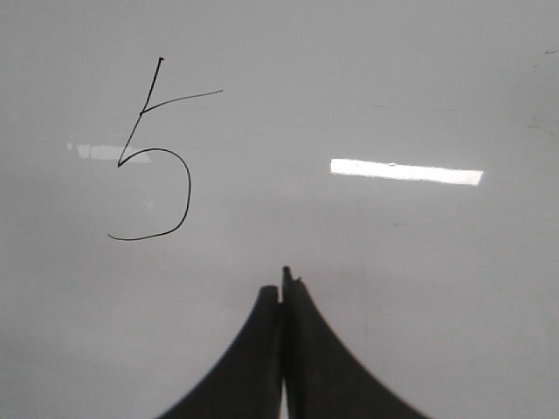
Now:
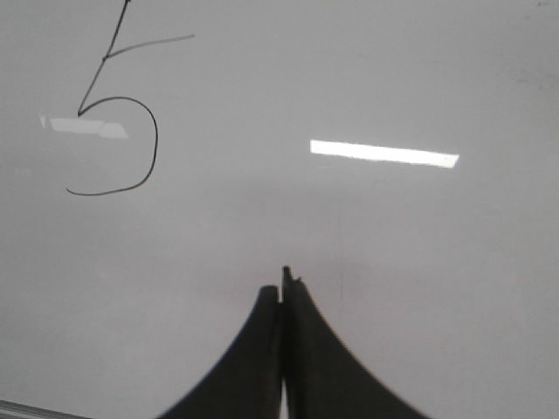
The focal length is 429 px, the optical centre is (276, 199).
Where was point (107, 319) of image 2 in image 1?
[146, 354]
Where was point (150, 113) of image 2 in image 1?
[183, 163]
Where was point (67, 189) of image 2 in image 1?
[108, 233]
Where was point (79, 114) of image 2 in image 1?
[118, 165]
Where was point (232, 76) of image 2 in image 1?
[258, 127]
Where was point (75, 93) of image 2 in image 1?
[115, 145]
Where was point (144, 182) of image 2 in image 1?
[179, 226]
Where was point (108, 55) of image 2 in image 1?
[145, 110]
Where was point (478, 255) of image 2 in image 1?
[497, 292]
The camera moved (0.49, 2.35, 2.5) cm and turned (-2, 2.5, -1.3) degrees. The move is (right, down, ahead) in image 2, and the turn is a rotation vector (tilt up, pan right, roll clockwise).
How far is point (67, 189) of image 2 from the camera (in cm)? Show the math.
Same point in image 1: (108, 233)
Lens distortion: small
Corrected for the turn = (108, 233) rotated by (2, -2.5, 1.3) degrees = (86, 214)
Disparity in y = 214 - 189 = 25 px
Pixels from centre = 214 - 199 = 15 px
Depth = (focal length * move down - pixels from centre * move ahead) / disparity = (429 * 2.35 - 15 * 2.5) / 25 = (1008.15 - 37.5) / 25 = 970.65 / 25 = 38.8 cm
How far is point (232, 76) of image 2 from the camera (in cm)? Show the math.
Same point in image 1: (258, 127)
Lens distortion: small
Corrected for the turn = (258, 127) rotated by (2, -2.5, 1.3) degrees = (241, 111)
Disparity in y = 111 - 76 = 35 px
Pixels from centre = 111 - 199 = -88 px
Depth = (focal length * move down - pixels from centre * move ahead) / disparity = (429 * 2.35 - (-88) * 2.5) / 35 = (1008.15 - (-220)) / 35 = 1228.15 / 35 = 35.1 cm
